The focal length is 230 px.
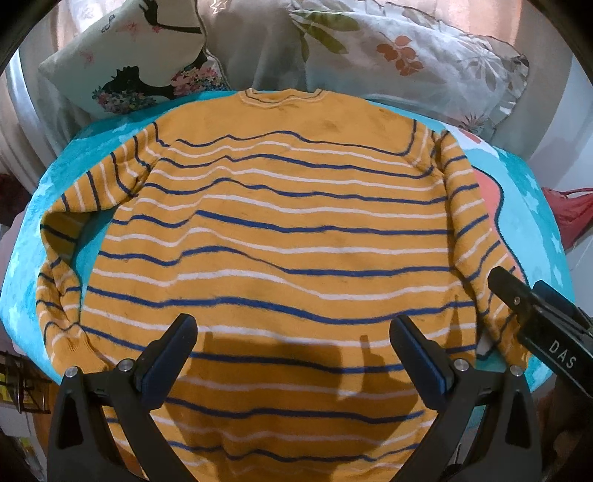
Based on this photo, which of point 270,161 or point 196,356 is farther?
point 270,161

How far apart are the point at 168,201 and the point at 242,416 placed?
8.18 inches

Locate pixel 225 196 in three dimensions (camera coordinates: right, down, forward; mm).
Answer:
(-62, -46, 196)

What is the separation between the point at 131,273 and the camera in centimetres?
16.6

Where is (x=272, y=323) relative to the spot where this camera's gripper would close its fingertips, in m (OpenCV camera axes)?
(-0.014, 0.017, 0.020)

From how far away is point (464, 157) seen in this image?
0.718ft

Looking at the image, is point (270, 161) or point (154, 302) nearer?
point (154, 302)

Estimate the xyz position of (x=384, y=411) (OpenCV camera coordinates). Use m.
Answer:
(0.067, 0.120, 0.126)

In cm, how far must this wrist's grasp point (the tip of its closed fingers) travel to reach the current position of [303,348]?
3.9

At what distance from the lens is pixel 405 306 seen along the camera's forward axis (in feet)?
0.538

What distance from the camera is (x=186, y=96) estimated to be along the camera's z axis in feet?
1.062

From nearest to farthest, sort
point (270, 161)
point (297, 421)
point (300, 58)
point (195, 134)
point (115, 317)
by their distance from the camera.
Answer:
1. point (297, 421)
2. point (115, 317)
3. point (270, 161)
4. point (195, 134)
5. point (300, 58)

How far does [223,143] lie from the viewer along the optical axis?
0.799 feet

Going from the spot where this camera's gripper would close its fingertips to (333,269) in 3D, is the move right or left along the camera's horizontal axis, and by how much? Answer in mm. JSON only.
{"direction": "right", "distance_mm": 33}

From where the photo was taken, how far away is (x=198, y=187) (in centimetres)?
21.7

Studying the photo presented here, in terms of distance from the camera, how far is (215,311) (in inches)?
5.85

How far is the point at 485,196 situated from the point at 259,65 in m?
0.459

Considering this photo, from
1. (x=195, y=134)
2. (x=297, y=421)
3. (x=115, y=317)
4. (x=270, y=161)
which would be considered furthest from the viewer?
(x=195, y=134)

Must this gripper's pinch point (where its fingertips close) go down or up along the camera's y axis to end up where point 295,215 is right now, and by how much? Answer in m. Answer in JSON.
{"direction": "up", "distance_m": 0.064}

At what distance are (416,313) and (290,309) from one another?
0.101 m

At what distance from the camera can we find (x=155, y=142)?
25.5 centimetres

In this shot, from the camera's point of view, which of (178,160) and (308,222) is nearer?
(308,222)

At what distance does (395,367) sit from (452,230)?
15.8cm

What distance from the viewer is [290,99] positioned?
268mm

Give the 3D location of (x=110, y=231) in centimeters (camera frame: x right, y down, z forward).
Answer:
(-20.4, -1.8, 19.2)

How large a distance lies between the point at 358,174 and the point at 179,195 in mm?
194

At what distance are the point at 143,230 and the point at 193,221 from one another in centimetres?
5.7
